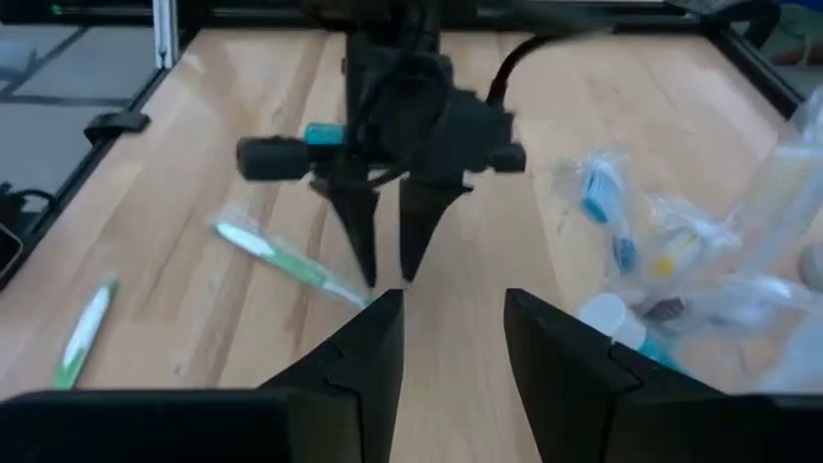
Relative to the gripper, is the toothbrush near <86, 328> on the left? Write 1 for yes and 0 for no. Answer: 1
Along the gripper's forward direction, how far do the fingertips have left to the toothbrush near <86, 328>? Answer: 5.8 in
